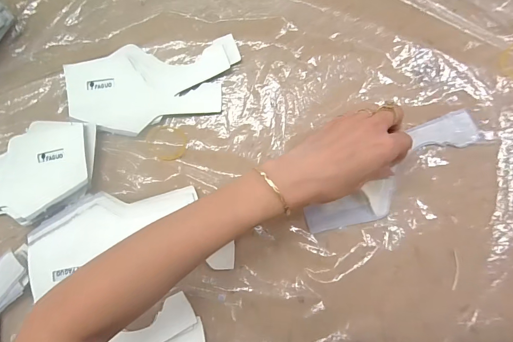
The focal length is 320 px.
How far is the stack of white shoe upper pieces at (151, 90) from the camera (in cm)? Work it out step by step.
Edge pixels: (65, 81), (240, 61)
True size ≈ 20.6 cm
Size in the image = √((240 − 65)² + (81 − 61)²) = 176 px
Depth = focal length × true size / size in the image = 320 × 20.6 / 176 = 37.5 cm
